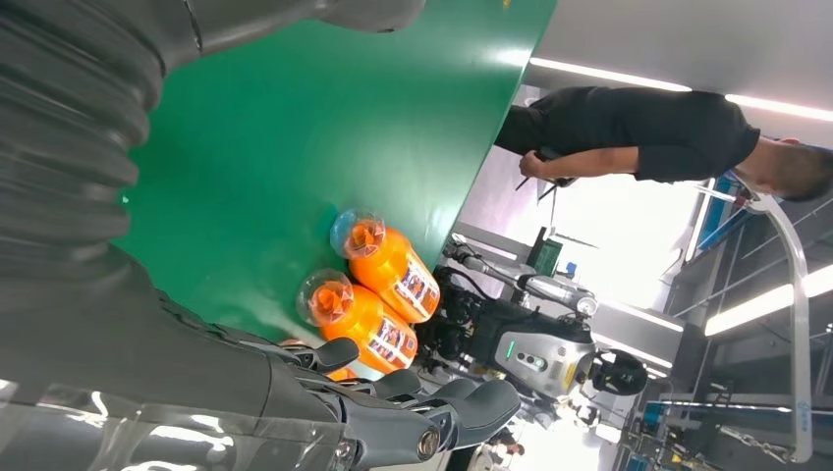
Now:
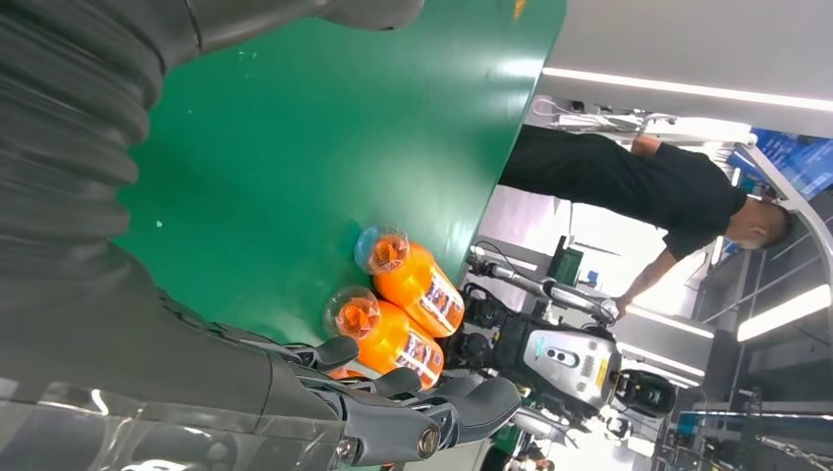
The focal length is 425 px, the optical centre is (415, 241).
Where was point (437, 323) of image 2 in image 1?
[412, 309]
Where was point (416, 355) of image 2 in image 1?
[389, 340]
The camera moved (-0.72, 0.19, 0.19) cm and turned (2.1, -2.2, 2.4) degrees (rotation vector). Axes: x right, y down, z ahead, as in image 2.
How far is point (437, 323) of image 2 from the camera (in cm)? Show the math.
Same point in image 1: (412, 309)
Lens distortion: small
Without the rotation = (412, 309) rotated by (-2.1, 2.2, -2.4) degrees = (432, 325)
Shift in x = 432 − 437 = -5 px, too small to triangulate
Estimated depth ≈ 56.0 cm
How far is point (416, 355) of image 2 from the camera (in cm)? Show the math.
Same point in image 1: (389, 340)
Lens distortion: small
Without the rotation = (389, 340) rotated by (-2.1, 2.2, -2.4) degrees = (410, 357)
Shift in x = 410 − 416 = -6 px, too small to triangulate
Estimated depth ≈ 51.1 cm
